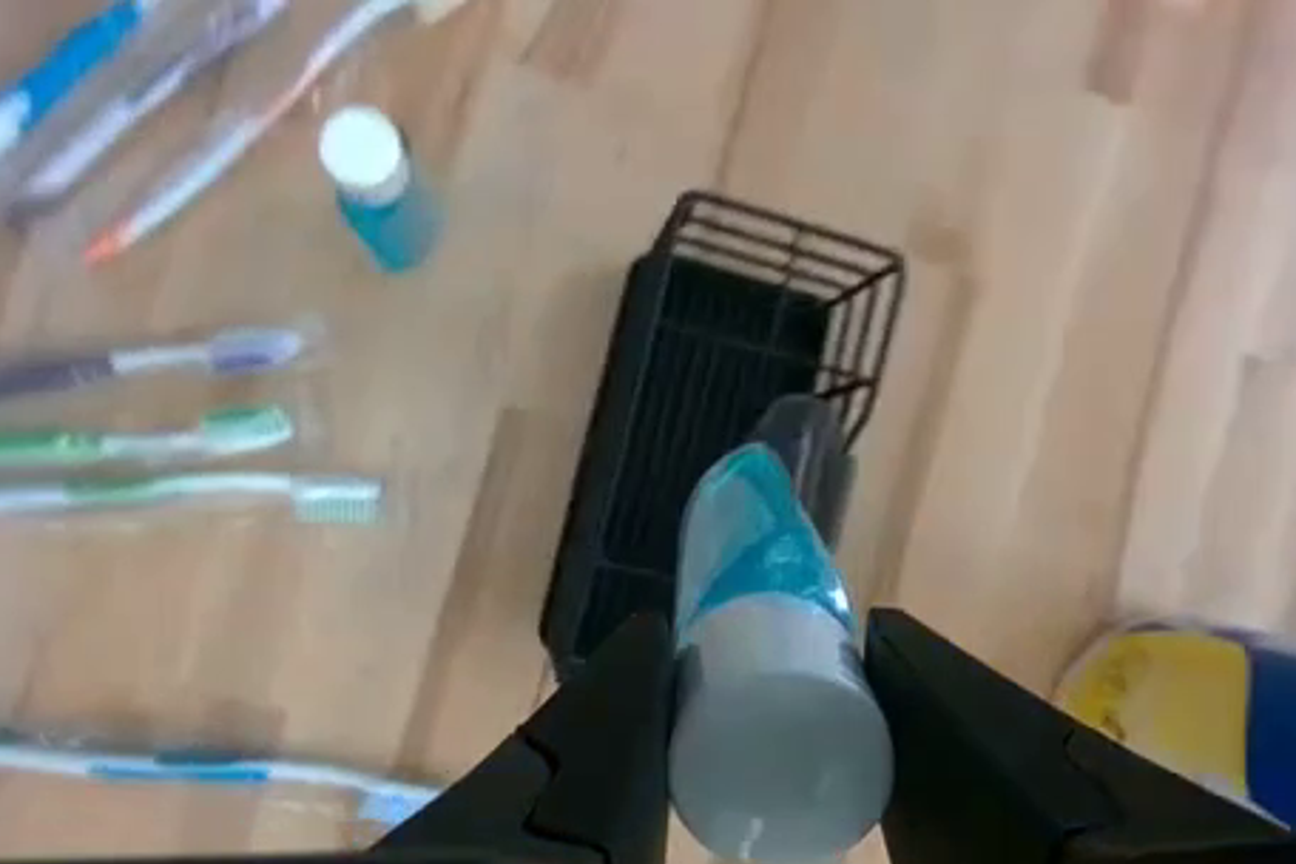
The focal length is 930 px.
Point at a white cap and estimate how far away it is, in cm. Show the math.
Position in the image: (362, 140)
Edges: (363, 106), (363, 200)
Size in pixels = 200 − 106 = 94 px
Physical size ≈ 2.6 cm
Depth = focal length × physical size ÷ size in pixels = 930 × 2.6 ÷ 94 = 25.7 cm
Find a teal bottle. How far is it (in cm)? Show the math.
Position in the image: (387, 197)
Edges: (339, 208), (414, 169)
Size in pixels = √((414 − 339)² + (208 − 169)²) = 85 px
Physical size ≈ 2.7 cm
Depth = focal length × physical size ÷ size in pixels = 930 × 2.7 ÷ 85 = 29.5 cm
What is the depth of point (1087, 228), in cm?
40.4
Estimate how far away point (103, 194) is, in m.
0.330
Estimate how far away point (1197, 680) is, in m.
0.337
